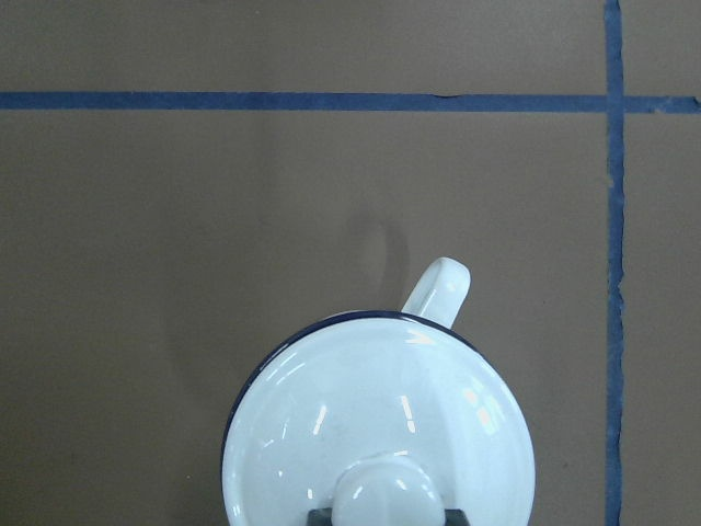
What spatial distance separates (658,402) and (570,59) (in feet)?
0.655

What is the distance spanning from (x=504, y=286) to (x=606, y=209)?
0.237ft

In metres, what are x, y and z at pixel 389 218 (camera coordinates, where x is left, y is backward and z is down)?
(-0.021, -0.283, -0.026)

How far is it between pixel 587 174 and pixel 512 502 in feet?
0.629

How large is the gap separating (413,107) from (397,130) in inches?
0.62

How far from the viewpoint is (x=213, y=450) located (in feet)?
0.914

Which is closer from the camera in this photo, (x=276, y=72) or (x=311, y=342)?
(x=311, y=342)

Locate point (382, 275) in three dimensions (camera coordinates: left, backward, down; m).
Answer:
(-0.018, -0.282, 0.005)

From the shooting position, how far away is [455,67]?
0.284 m

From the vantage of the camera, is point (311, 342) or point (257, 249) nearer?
point (311, 342)

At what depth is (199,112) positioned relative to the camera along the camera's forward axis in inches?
11.03

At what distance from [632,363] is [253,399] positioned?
0.225 m

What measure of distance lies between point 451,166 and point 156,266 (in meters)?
0.172

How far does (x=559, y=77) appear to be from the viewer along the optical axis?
28.6 centimetres

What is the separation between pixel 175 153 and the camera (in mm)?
280

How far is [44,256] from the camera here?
0.277 metres

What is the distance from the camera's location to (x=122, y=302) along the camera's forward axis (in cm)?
27.8

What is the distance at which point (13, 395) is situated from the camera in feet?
0.905

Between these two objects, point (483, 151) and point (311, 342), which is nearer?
point (311, 342)

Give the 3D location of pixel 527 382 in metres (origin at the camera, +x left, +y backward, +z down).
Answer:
(-0.098, -0.284, 0.065)

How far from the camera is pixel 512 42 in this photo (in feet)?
0.936
